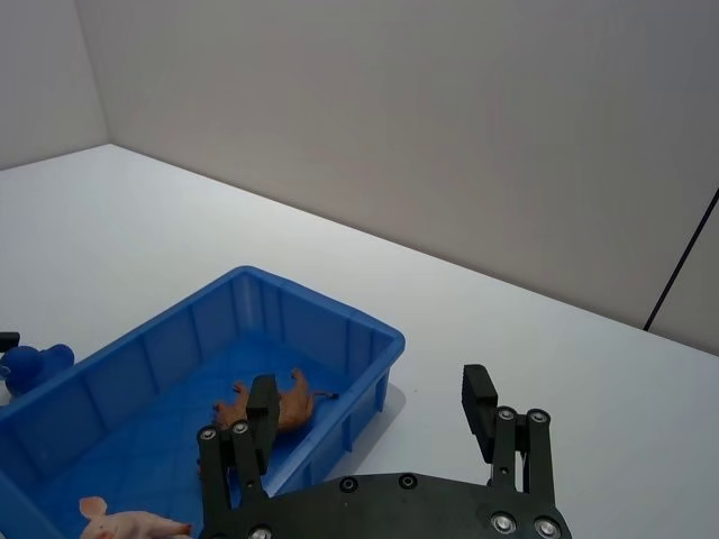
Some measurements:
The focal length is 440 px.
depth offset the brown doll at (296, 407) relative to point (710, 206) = -6.9cm
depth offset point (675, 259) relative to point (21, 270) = -7.4cm
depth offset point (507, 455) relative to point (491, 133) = -34.5cm
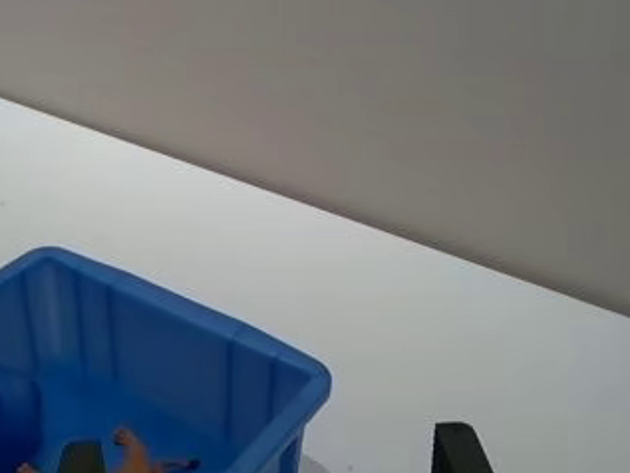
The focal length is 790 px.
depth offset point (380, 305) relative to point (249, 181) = -12.8cm
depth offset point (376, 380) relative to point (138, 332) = 5.9cm
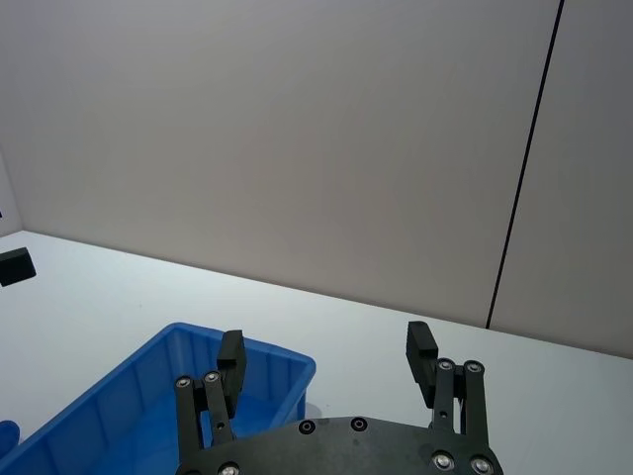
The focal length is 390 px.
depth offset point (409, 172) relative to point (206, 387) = 39.4cm
